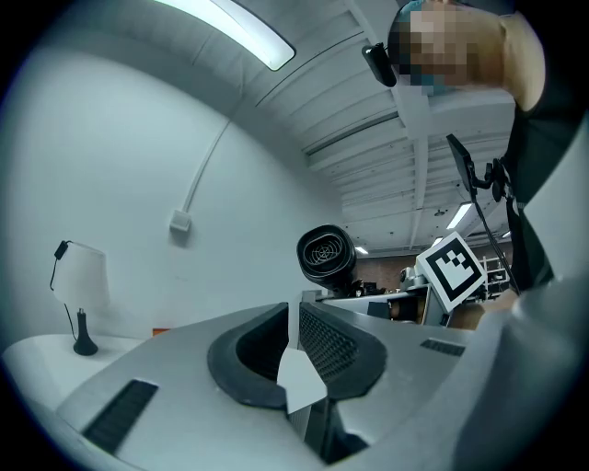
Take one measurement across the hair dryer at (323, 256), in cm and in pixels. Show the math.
Physical span ≈ 7.4 cm
Opposite edges: (296, 251), (356, 263)
Span in the image = sqrt((356 - 296)^2 + (263 - 251)^2) = 61 px
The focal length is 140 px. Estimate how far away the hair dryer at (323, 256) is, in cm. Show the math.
Depth = focal length * physical span / span in the image = 140 * 7.4 / 61 = 17.0 cm
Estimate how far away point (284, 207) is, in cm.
116.6
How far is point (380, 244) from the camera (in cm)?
487.3
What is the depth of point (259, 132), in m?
1.041
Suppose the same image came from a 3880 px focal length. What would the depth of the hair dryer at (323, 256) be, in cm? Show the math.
Depth = focal length * physical span / span in the image = 3880 * 7.4 / 61 = 470.7 cm
